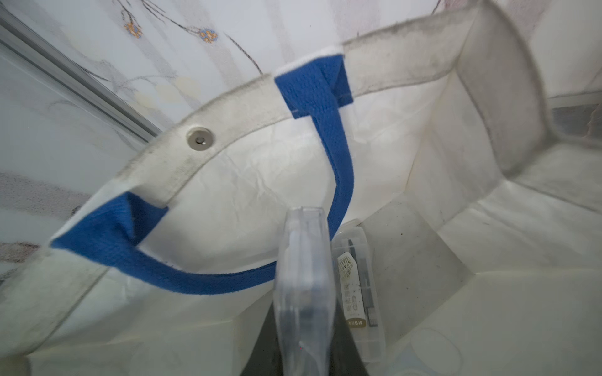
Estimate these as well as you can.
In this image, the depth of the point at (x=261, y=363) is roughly 2.4in.
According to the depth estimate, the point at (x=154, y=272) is 4.9in from the camera.
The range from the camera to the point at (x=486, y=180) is 4.0in.
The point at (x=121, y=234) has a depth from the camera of 4.3in.
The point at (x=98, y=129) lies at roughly 14.8in from the camera.
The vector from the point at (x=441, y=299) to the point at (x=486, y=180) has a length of 7.6in.
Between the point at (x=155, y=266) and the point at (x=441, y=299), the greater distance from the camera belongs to the point at (x=441, y=299).
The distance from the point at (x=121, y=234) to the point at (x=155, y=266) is 1.1in.
